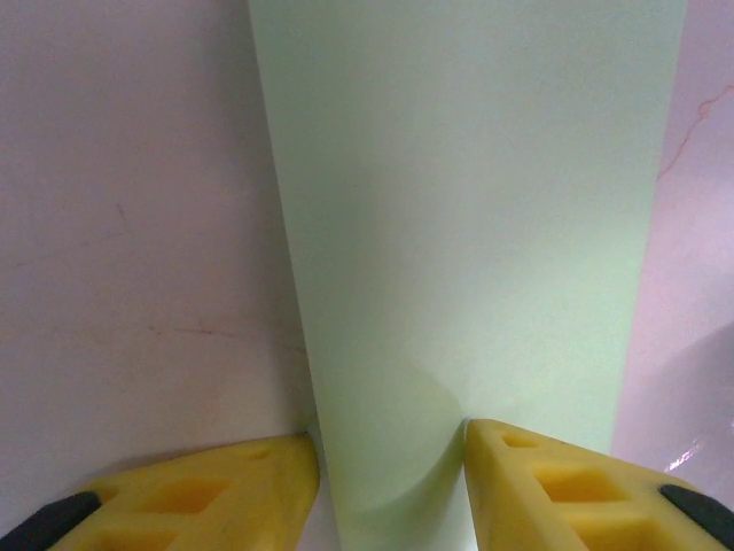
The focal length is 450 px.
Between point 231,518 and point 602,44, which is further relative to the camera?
point 602,44

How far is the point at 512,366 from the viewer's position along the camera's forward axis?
10.2 centimetres

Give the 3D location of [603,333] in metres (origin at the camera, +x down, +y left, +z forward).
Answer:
(0.015, -0.061, 0.116)

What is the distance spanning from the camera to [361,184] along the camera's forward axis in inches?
2.88

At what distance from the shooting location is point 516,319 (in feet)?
0.322

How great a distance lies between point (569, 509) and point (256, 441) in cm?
5.3

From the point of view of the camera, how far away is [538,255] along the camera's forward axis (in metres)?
0.095

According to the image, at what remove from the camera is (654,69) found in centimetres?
9.3

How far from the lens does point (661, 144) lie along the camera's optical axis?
0.102 m

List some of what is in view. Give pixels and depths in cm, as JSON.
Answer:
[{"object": "pale lime-green paper sheet", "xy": [459, 207], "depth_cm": 8.3}]

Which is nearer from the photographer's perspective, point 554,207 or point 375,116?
point 375,116

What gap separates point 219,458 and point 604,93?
0.100 m

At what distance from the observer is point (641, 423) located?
0.141m

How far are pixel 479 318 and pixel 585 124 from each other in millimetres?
44

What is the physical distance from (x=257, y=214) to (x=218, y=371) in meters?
0.028

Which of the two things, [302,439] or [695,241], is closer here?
[302,439]

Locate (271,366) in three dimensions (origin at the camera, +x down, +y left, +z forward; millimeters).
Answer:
(16, 17, 80)

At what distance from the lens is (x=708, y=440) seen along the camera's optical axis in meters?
0.167
